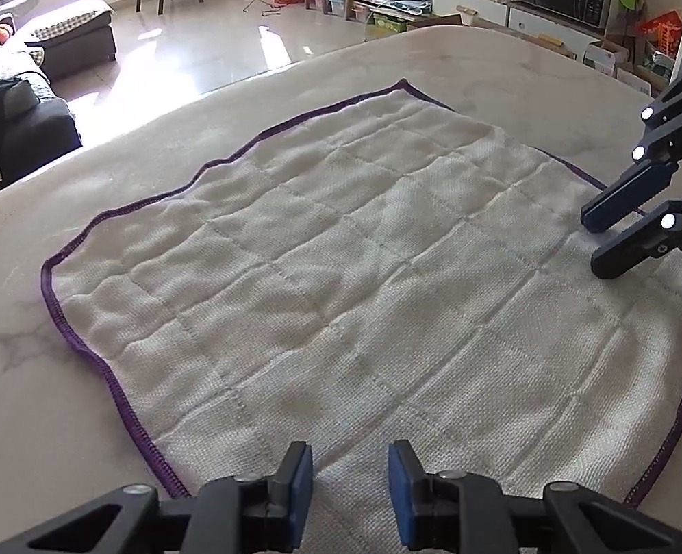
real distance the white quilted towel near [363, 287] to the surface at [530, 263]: 83 millimetres.
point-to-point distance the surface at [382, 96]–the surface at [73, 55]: 2949 millimetres.
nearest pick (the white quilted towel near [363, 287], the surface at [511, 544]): The surface at [511, 544].
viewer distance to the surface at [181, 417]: 181 millimetres.
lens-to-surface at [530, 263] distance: 235 millimetres.
